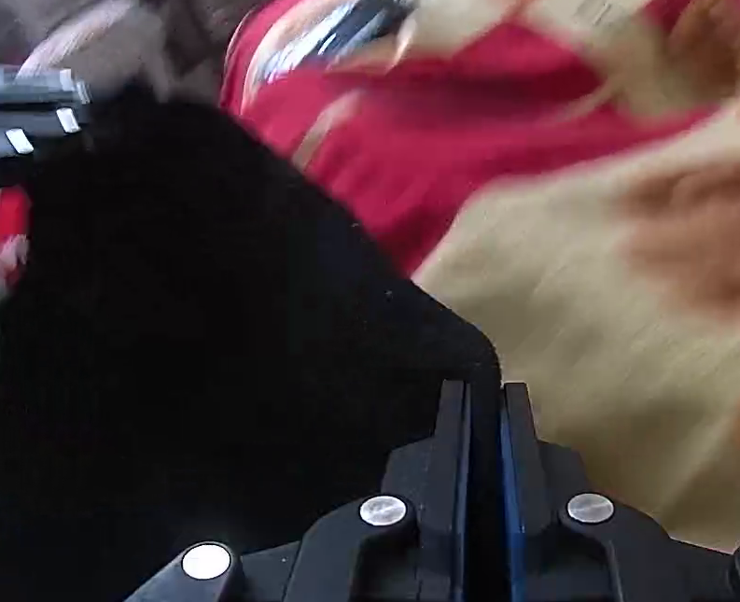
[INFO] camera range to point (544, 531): 72 mm
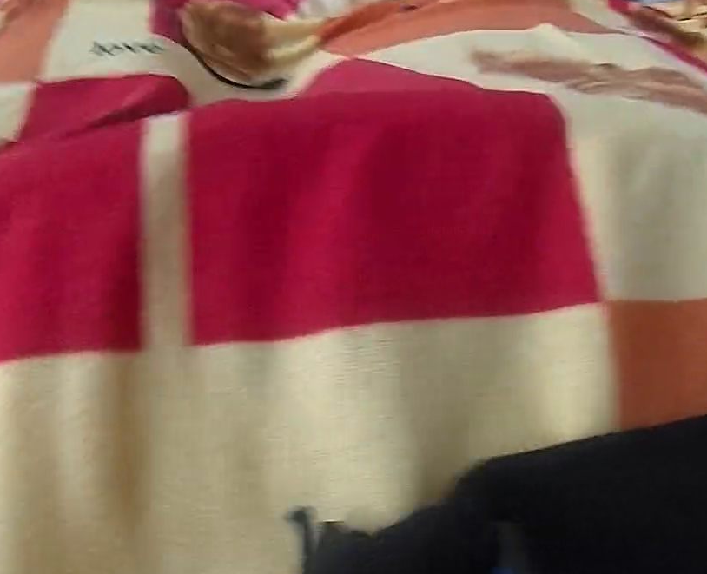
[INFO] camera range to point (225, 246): 137 mm
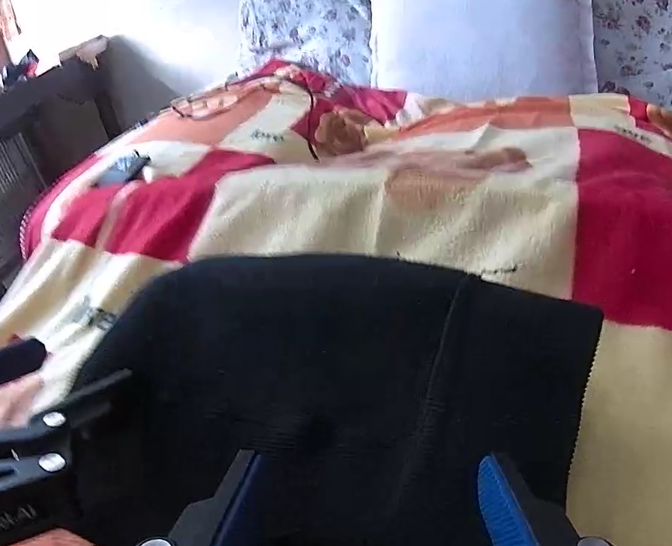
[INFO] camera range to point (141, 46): 1523 mm
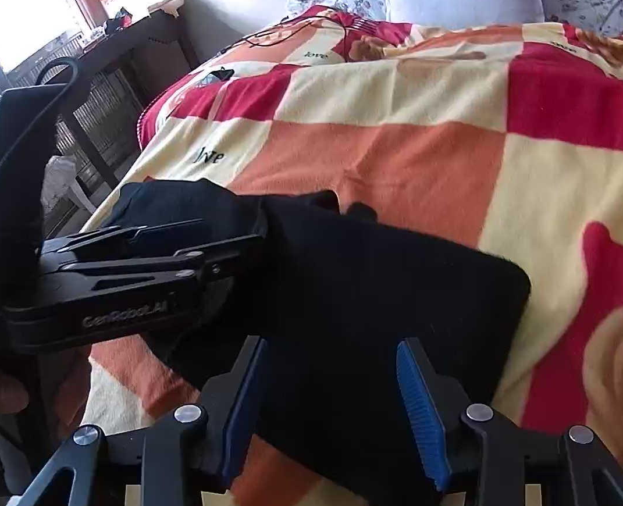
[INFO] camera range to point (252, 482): 149 mm
